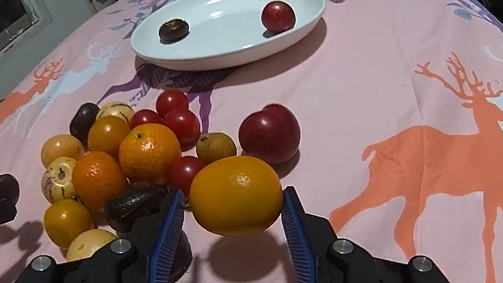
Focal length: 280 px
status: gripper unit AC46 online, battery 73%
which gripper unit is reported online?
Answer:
The gripper unit online is AC46.
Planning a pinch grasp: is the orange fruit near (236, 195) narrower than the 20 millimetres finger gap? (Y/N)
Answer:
N
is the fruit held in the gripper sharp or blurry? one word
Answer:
Sharp
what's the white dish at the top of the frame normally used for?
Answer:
It's normally used for holding or serving food.
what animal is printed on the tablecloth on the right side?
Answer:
An orange deer with antlers
